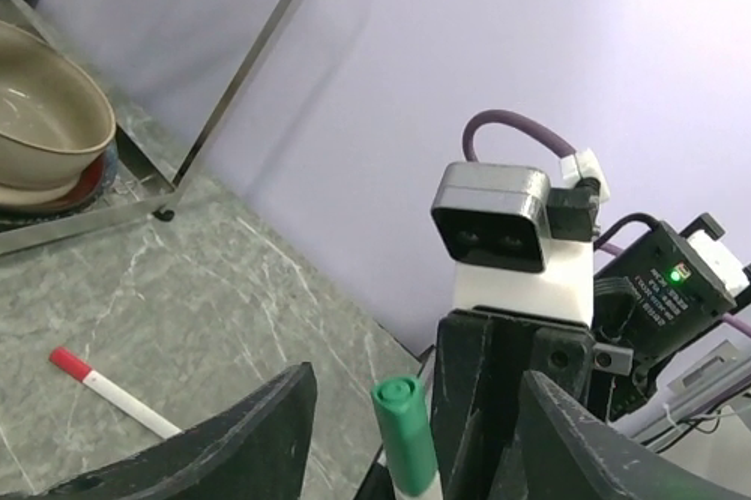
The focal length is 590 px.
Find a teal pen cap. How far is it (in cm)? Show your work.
Location: (398, 397)
Endpoints: (383, 442), (430, 431)
Size in pixels = √((430 − 383)² + (442 − 431)²) = 48 px
True size ≈ 1.1 cm
Distance = focal length × true size ÷ size in pixels = 590 × 1.1 ÷ 48 = 13.5 cm
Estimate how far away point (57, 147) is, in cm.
52.1
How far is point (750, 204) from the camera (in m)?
0.703
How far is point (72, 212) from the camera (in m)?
0.507
